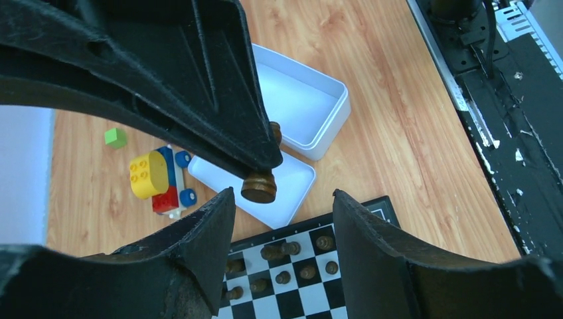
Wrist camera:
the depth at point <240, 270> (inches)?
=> 15 inches
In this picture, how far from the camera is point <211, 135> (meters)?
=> 0.12 meters
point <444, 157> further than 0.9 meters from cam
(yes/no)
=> no
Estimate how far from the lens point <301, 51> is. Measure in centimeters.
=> 47 centimeters
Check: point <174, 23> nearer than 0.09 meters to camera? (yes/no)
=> no
